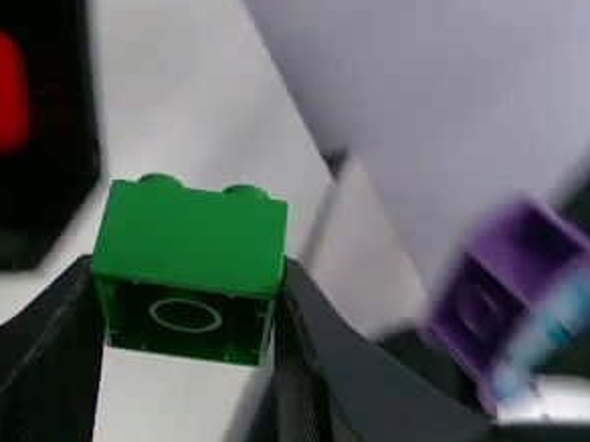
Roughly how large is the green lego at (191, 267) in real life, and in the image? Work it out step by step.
Real span ~ 3.2 cm
Opposite edges: (93, 254), (281, 280)
Apparent span = sqrt((281 - 93)**2 + (280 - 254)**2) = 190 px
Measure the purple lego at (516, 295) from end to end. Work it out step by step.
Real span ~ 5.5 cm
Opposite edges: (454, 356), (582, 232)
Apparent span = sqrt((582 - 454)**2 + (356 - 232)**2) = 178 px
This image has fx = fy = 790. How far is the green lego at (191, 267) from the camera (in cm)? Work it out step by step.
Distance = focal length * real span / apparent span = 790 * 3.2 / 190 = 13.3 cm
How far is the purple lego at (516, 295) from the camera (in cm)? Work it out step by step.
Distance = focal length * real span / apparent span = 790 * 5.5 / 178 = 24.4 cm
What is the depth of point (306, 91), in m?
0.78
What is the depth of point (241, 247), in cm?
13.2
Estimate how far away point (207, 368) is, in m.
0.55
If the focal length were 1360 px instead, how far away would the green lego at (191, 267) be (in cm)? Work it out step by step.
Distance = focal length * real span / apparent span = 1360 * 3.2 / 190 = 22.9 cm
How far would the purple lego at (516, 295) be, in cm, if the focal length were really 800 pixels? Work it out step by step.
Distance = focal length * real span / apparent span = 800 * 5.5 / 178 = 24.7 cm
